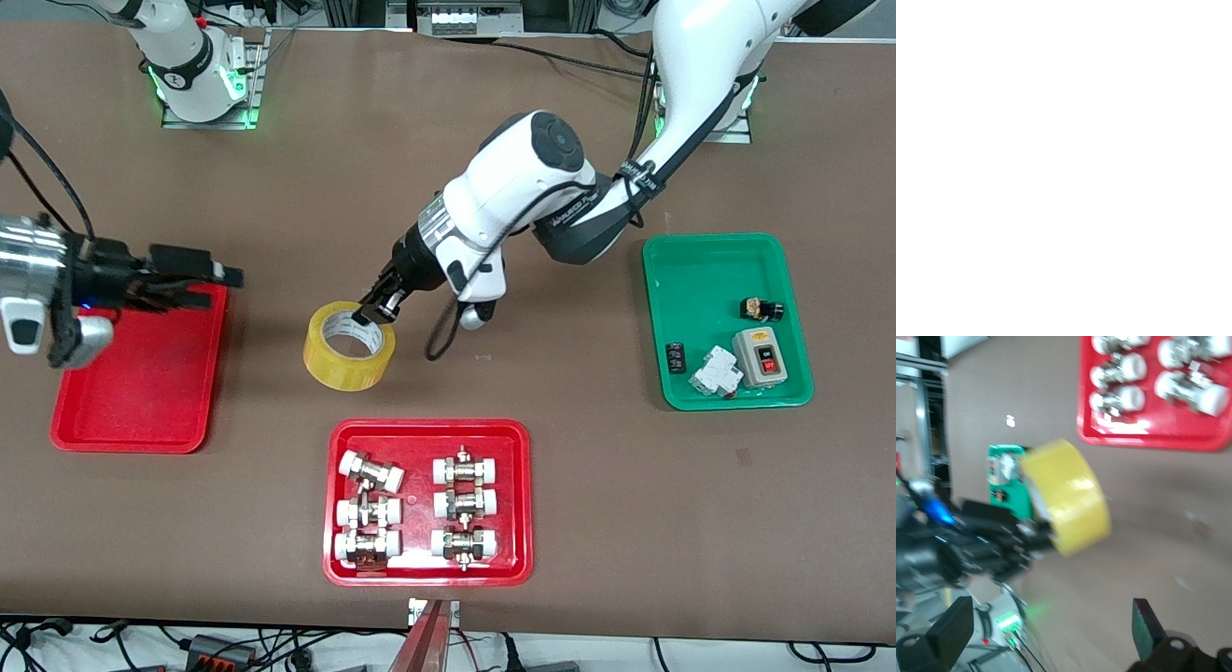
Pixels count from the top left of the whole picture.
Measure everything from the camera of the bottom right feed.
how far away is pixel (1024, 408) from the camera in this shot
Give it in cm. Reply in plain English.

Looking through the camera, pixel (1024, 408) is about 84.0 cm away.

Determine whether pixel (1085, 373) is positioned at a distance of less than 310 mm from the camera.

Nope.

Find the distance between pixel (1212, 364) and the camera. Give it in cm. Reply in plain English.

Pixel (1212, 364) appears at a camera distance of 39.8 cm.

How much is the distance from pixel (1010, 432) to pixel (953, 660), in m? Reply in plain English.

The real-world distance between pixel (1010, 432) and pixel (953, 660) is approximately 0.875 m.

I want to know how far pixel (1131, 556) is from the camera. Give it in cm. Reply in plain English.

The depth of pixel (1131, 556) is 58.7 cm.

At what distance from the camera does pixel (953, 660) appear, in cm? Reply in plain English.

Relative to the camera, pixel (953, 660) sits at a depth of 12.7 cm.

